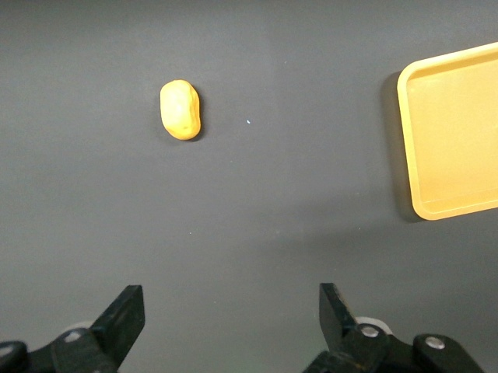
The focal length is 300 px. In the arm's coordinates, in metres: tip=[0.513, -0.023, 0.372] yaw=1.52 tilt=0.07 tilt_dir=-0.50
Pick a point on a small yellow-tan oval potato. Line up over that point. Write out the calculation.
Small yellow-tan oval potato: at (180, 116)
Where the gripper would land: (252, 192)
Gap right in the image ≈ -0.108 m
Gap up in the image ≈ 0.131 m
Image right, in the arm's axes = (cos(yaw), sin(yaw)) = (cos(1.52), sin(1.52)) = (0.051, 0.999)
Image up, in the arm's axes = (-sin(yaw), cos(yaw)) = (-0.999, 0.051)
Move = gap right · image right + gap up · image up = -0.108 · (0.051, 0.999) + 0.131 · (-0.999, 0.051) = (-0.136, -0.101) m
Goal = tip + move = (0.513, -0.023) + (-0.136, -0.101) = (0.377, -0.124) m
Distance to move = √((-0.136)² + (-0.101)²) = 0.169 m
Lined up before moving (within 0.02 m)? 0.169 ≥ 0.02, so no
